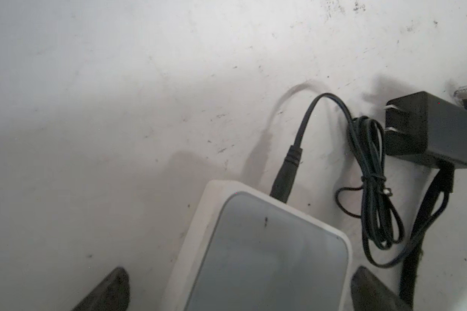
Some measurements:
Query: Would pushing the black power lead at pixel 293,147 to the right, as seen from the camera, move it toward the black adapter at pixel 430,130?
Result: yes
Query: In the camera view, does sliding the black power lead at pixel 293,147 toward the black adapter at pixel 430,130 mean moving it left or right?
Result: right
